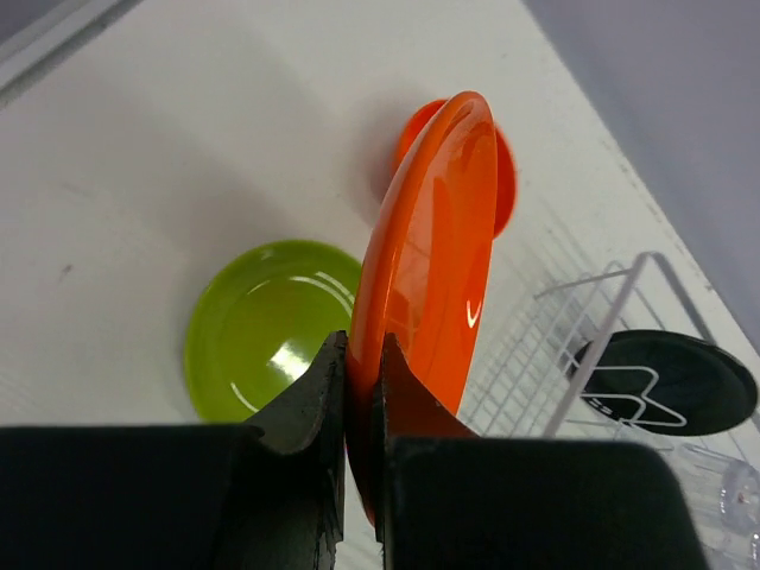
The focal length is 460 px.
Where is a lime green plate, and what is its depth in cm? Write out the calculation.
Location: (265, 315)
Endpoints: (190, 392), (336, 250)
Span in the image = √((336 - 190)² + (392 - 250)²) = 204 px
Physical span ≈ 13.3 cm
Distance from the camera = focal length · physical span / span in the image = 460 · 13.3 / 204 = 30.0 cm
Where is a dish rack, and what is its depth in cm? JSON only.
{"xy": [526, 385], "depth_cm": 44.7}
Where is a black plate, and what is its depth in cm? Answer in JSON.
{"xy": [703, 385], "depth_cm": 39.6}
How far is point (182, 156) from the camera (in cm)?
30.1
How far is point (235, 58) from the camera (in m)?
0.321
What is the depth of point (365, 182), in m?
0.368
